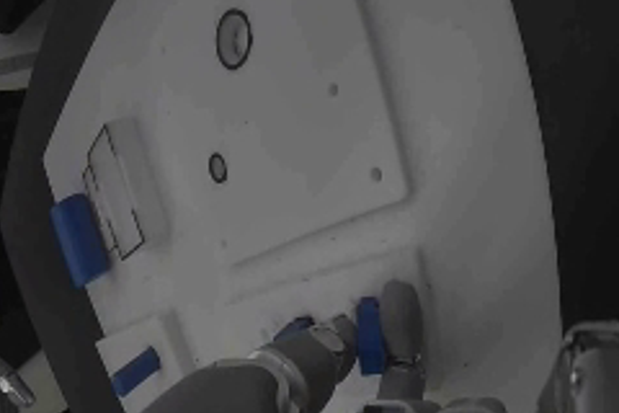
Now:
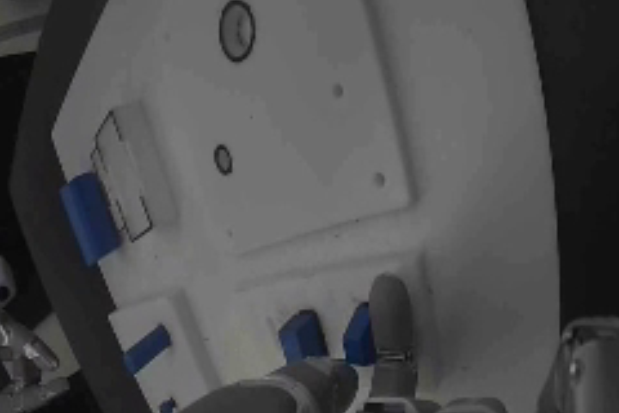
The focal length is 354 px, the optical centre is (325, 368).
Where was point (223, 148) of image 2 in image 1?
[217, 156]
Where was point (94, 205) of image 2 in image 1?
[84, 225]
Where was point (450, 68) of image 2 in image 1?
[442, 66]
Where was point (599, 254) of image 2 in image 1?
[594, 238]
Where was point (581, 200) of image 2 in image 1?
[573, 185]
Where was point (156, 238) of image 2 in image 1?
[147, 256]
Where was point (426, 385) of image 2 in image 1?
[428, 387]
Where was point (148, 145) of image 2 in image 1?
[141, 160]
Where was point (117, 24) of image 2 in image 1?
[113, 41]
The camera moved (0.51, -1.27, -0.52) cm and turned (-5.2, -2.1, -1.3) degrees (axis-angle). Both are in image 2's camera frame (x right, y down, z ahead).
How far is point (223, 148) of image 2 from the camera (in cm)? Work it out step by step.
Match in image 1: (217, 156)
Lens distortion: too large to triangulate
Estimated depth: about 16.2 cm
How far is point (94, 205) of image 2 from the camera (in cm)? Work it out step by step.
Match in image 1: (84, 225)
Lens distortion: too large to triangulate
Estimated depth: about 25.5 cm
